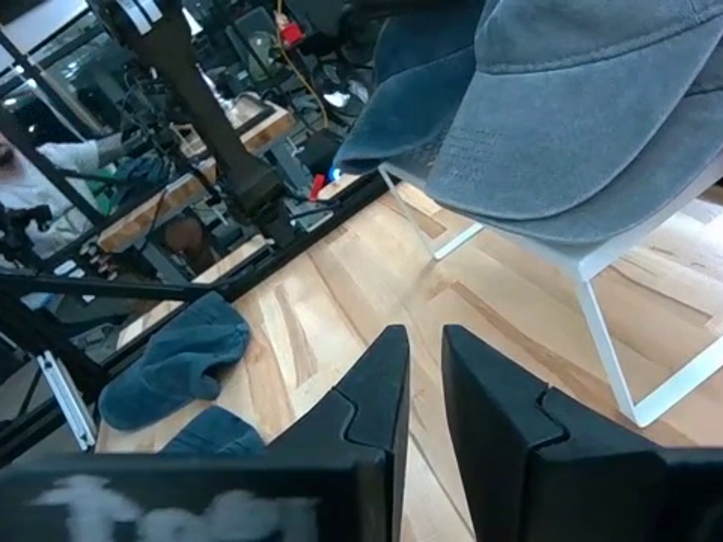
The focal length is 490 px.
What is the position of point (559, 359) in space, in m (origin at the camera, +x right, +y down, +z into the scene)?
(0.161, 0.071, 0.389)

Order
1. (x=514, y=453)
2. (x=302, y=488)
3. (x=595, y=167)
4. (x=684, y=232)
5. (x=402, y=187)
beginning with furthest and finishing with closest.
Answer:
(x=402, y=187), (x=684, y=232), (x=595, y=167), (x=514, y=453), (x=302, y=488)

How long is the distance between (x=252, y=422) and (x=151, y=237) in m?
1.555

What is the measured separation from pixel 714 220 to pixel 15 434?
3.238 feet

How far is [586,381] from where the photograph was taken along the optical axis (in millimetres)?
361

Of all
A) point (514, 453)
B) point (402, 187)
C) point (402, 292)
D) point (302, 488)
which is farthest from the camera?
point (402, 187)

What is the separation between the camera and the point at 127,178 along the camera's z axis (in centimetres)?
199.8

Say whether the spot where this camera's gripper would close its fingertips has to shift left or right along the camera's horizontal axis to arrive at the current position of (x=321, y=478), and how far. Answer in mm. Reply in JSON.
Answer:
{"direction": "left", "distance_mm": 19}

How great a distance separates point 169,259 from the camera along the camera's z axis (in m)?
1.978

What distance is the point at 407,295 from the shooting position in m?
0.560

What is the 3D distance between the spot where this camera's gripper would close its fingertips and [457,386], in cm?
1.4

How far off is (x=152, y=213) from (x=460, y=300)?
1562 millimetres

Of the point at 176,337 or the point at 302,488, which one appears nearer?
the point at 302,488

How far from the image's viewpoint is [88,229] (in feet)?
6.596

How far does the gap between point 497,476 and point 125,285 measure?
2.524 ft

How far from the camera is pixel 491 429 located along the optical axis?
7.6cm

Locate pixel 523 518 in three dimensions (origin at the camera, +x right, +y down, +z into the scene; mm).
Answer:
(22, 34, 65)

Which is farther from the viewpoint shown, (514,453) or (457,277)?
(457,277)

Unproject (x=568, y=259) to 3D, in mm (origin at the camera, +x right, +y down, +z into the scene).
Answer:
(102, -6, 236)

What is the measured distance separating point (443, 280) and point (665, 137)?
13.49 inches

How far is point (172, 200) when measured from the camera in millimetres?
1799

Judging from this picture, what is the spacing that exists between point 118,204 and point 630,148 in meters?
2.092

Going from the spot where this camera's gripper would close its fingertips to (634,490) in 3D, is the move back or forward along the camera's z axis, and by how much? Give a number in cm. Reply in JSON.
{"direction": "back", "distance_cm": 6.8}

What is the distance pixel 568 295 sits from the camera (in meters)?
0.431

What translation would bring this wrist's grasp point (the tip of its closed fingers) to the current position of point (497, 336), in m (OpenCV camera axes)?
(0.109, 0.042, 0.332)

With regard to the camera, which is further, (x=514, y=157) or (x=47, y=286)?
(x=47, y=286)

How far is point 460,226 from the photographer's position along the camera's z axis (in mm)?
606
